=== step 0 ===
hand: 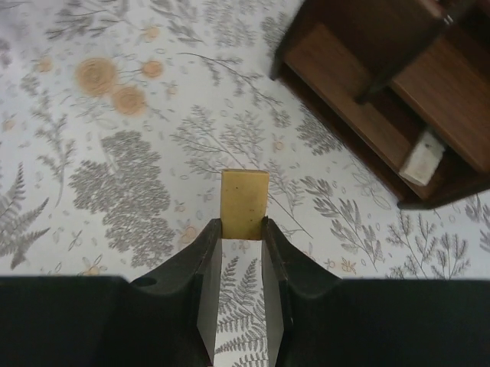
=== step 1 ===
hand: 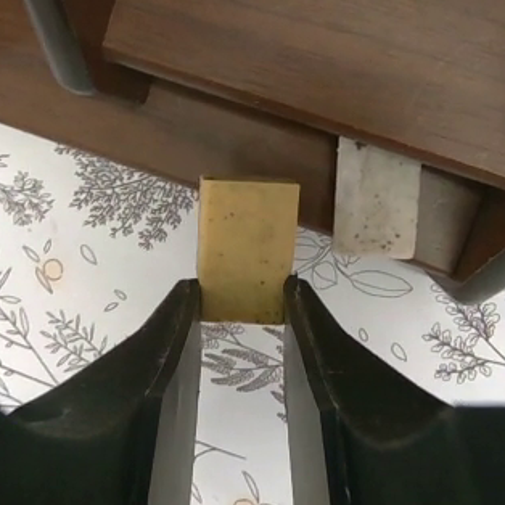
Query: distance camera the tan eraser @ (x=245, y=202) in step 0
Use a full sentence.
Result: The tan eraser @ (x=245, y=202) in step 0 has a depth from the camera of 14.2 centimetres.
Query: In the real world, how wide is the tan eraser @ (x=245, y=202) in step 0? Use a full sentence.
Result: From the image, the width of the tan eraser @ (x=245, y=202) in step 0 is estimated at 2.2 centimetres.
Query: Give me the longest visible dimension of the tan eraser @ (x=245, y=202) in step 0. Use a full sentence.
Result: The longest visible dimension of the tan eraser @ (x=245, y=202) in step 0 is 3.4 centimetres.
